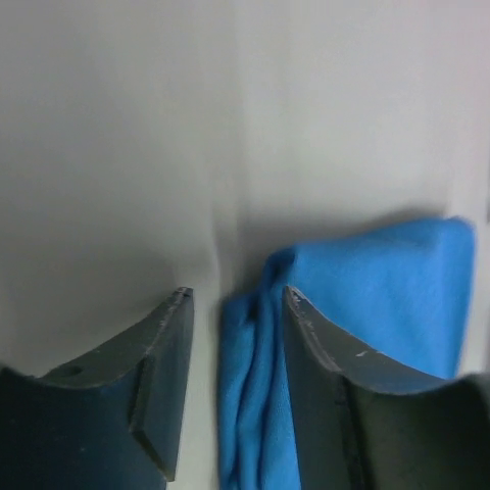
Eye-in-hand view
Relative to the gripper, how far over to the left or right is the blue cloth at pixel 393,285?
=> 8.4 cm right
